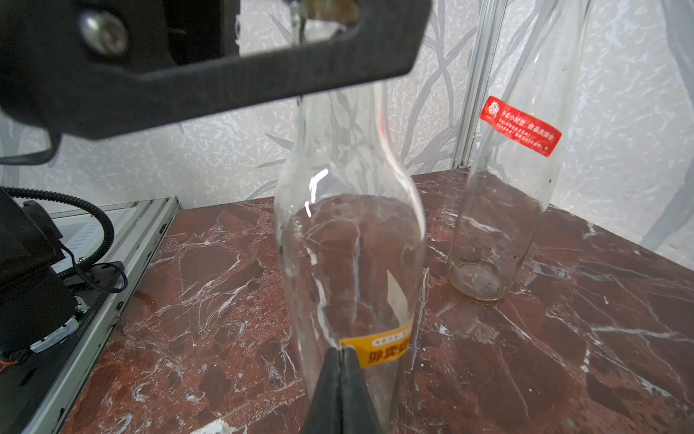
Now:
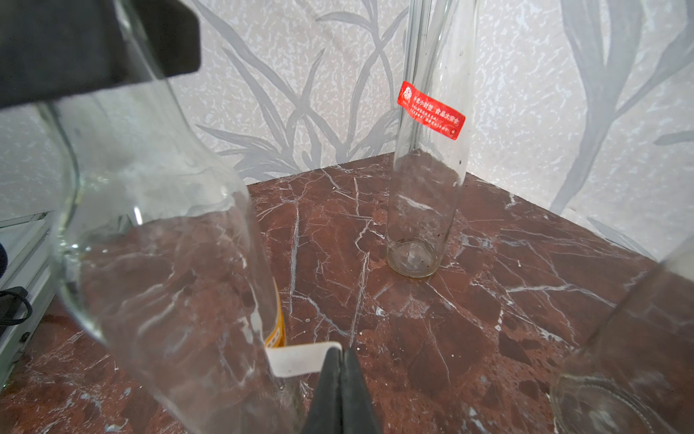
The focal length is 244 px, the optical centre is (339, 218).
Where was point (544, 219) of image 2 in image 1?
[634, 254]
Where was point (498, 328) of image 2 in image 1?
[584, 369]
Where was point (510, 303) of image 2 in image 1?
[597, 343]
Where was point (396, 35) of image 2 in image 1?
[461, 54]
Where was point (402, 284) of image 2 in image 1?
[466, 305]
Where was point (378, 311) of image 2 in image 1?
[442, 330]
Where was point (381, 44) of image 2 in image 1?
[445, 63]
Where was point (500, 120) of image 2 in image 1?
[579, 143]
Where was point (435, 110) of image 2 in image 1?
[527, 125]
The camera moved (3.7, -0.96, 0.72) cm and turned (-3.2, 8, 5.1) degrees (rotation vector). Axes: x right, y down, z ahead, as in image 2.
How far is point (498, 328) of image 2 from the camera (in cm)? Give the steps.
Match in image 1: (584, 369)
Lens distortion: small, but non-square pixels can throw off triangulation
Depth: about 25.1 cm
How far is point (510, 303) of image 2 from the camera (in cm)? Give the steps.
Match in image 1: (597, 343)
Lens distortion: small, but non-square pixels can throw off triangulation
Depth: about 27.4 cm
